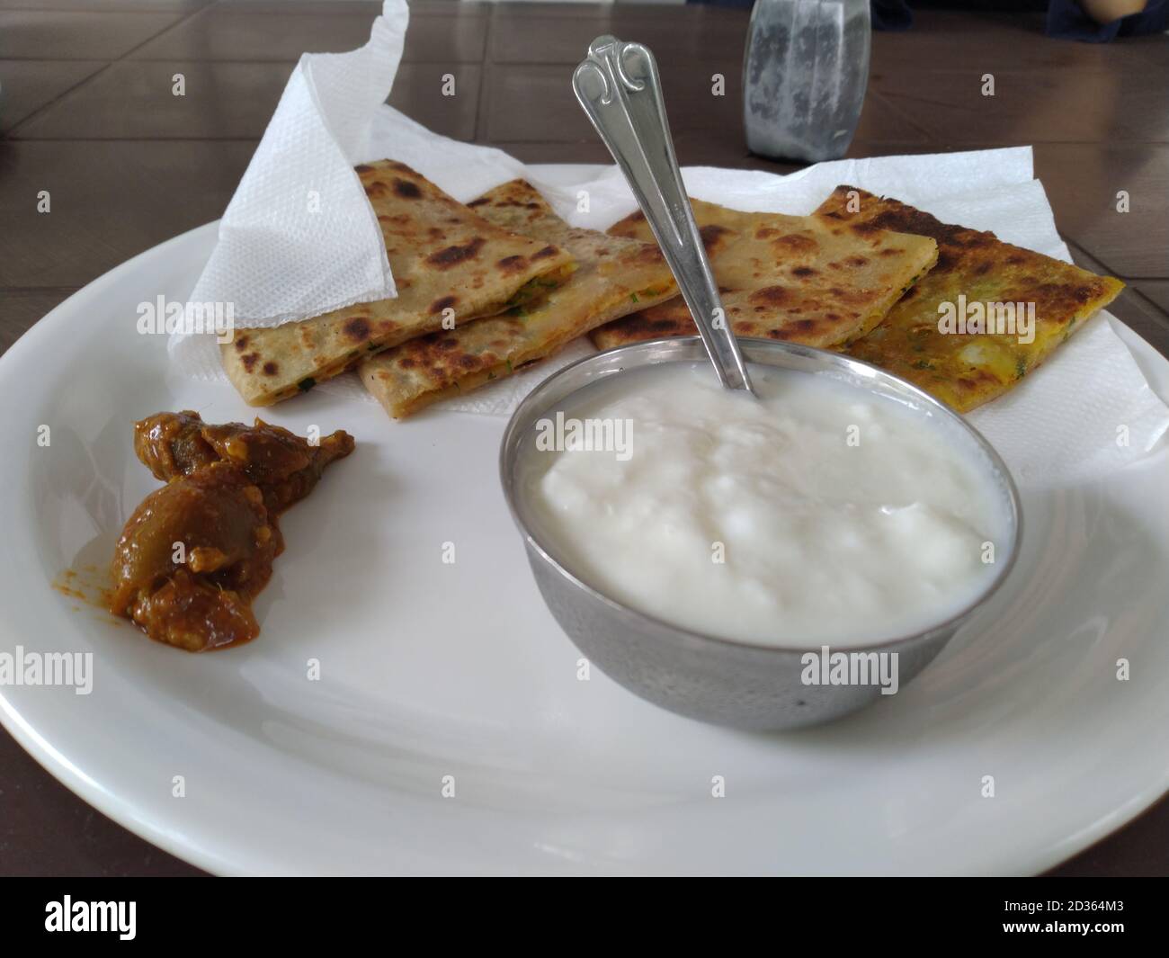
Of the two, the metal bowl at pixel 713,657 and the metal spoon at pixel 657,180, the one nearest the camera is the metal bowl.
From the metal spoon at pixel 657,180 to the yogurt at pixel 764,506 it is 0.11 m.
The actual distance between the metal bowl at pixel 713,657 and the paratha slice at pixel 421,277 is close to 0.18 m.
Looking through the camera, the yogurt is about 0.31 m away.
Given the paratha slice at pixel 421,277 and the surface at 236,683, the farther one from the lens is the paratha slice at pixel 421,277.
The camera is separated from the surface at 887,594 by 0.29 m.
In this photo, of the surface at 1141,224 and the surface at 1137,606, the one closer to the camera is the surface at 1137,606.
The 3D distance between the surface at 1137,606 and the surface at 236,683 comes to 0.19 m.
